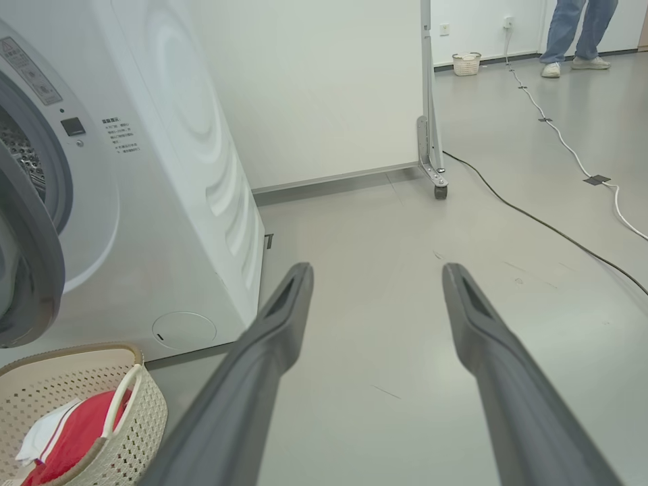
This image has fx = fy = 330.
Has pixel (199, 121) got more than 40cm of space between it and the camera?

Yes.

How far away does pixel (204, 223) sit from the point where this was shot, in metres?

Approximately 0.59m.

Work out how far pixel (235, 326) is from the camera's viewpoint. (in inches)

27in.

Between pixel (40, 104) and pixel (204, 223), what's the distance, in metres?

Roughly 0.25m in a straight line.

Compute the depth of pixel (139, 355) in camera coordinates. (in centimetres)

About 55cm from the camera.

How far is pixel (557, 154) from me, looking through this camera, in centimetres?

Pixel (557, 154) sits about 120cm away.

